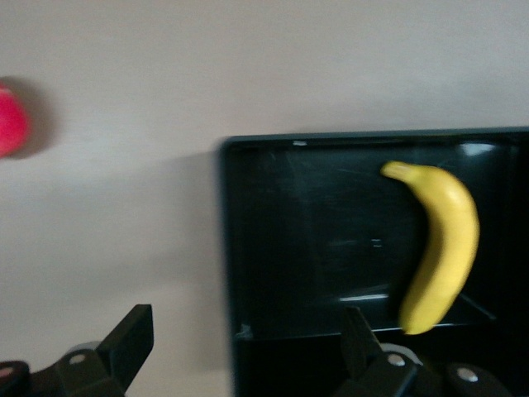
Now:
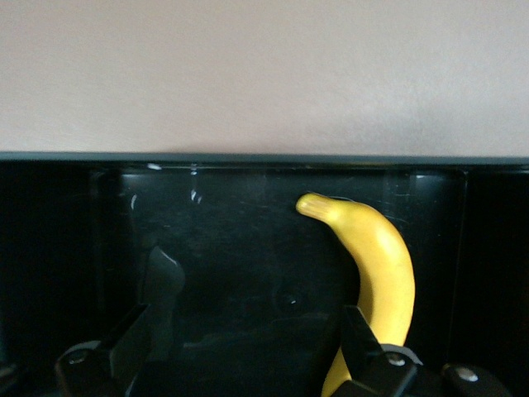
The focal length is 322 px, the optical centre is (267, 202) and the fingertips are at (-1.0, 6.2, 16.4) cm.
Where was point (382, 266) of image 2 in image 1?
[451, 213]
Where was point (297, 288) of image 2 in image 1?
[381, 233]
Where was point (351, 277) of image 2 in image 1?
[421, 224]
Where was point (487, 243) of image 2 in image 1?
out of view
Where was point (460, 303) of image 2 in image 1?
[511, 242]
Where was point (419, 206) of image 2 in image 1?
[476, 167]
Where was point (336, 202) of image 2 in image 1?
[414, 166]
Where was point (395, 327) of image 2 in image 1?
[462, 257]
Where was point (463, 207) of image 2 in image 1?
[511, 166]
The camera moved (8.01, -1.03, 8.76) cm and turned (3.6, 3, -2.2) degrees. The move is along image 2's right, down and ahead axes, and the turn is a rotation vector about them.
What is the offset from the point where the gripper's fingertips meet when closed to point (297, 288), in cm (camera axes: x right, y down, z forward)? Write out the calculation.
Same point in image 1: (381, 233)
Lens distortion: small
Without the rotation = (381, 233) rotated by (-3.6, -3, 2.2) degrees = (362, 257)
Disparity in x = 362 - 297 = 65 px
Pixels from centre = 362 - 267 = 95 px
Depth = (focal length * move right - pixels from centre * move ahead) / disparity = (322 * 8.01 - 95 * 8.76) / 65 = (2579.22 - 832.2) / 65 = 1747.02 / 65 = 26.9 cm
Right of the camera = (x - centre x) * depth / focal length = (297 - 267) * 26.9 / 322 = 2.5 cm
Down from the camera = (y - centre y) * depth / focal length = (288 - 202) * 26.9 / 322 = 7.2 cm
Offset = (right, down, depth) - fingertips = (2.5, 7.2, 26.9) - (-1.0, 6.2, 16.4) = (3.5, 1.0, 10.5) cm
Between the fingers? no
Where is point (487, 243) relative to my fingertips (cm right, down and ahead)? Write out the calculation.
Same point in image 1: out of view, so can't triangulate
Depth ≈ 25.0 cm
Right of the camera ≈ 17.3 cm
Down from the camera ≈ 3.3 cm
Offset = (right, down, depth) - fingertips = (17.3, 3.3, 25.0) - (-1.0, 6.2, 16.4) = (18.3, -2.9, 8.6) cm
Between the fingers? no
